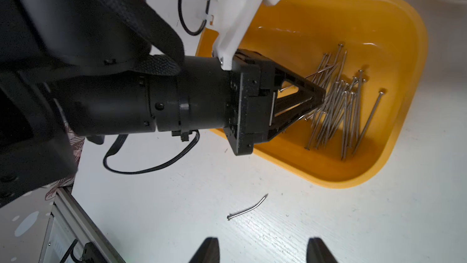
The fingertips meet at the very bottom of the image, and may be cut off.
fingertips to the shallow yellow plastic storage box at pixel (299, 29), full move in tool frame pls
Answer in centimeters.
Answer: 4.7 cm to the right, 7.1 cm up, 23.5 cm forward.
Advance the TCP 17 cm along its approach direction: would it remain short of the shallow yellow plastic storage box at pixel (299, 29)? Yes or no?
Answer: Yes.
